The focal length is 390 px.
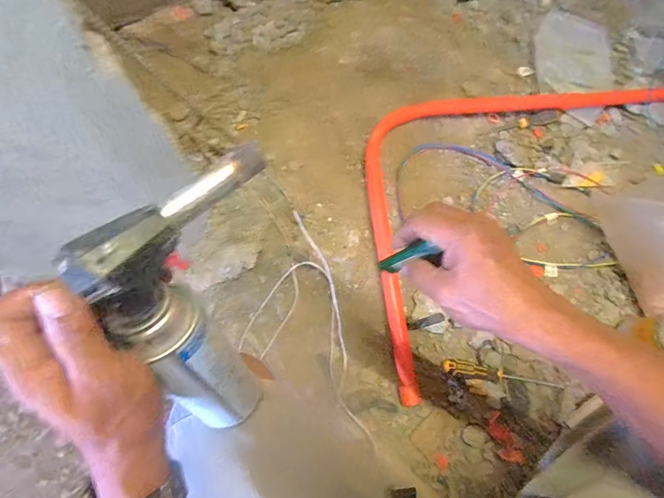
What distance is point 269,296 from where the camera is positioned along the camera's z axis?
0.731 meters

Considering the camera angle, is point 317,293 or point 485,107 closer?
point 317,293

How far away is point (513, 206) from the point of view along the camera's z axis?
862mm

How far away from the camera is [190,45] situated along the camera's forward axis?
1.048 meters

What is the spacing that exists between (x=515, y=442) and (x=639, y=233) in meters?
0.447

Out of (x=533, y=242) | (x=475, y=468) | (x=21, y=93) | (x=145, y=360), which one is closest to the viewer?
(x=145, y=360)

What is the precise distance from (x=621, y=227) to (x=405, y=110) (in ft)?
1.643

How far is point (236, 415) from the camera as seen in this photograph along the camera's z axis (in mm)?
376

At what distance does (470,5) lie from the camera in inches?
41.82

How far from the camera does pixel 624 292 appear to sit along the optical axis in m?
0.773

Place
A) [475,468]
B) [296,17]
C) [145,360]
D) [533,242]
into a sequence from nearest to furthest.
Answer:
1. [145,360]
2. [475,468]
3. [533,242]
4. [296,17]

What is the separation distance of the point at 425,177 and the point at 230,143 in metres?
0.448

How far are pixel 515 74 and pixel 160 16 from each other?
95.6 centimetres

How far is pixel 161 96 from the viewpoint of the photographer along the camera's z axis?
3.135 ft

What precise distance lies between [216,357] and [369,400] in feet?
1.538

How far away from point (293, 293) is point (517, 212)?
0.527 meters

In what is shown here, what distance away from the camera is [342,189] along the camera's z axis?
857mm

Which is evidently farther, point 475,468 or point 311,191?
point 311,191

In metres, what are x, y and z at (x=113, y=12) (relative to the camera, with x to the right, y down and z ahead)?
(-0.559, -0.609, 1.059)

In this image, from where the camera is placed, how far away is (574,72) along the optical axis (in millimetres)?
1003

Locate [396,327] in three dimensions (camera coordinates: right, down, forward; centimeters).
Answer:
(12.4, 15.0, 73.9)

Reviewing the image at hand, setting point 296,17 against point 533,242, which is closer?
point 533,242

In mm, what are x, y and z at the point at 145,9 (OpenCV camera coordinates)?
(-500, -644, 1103)
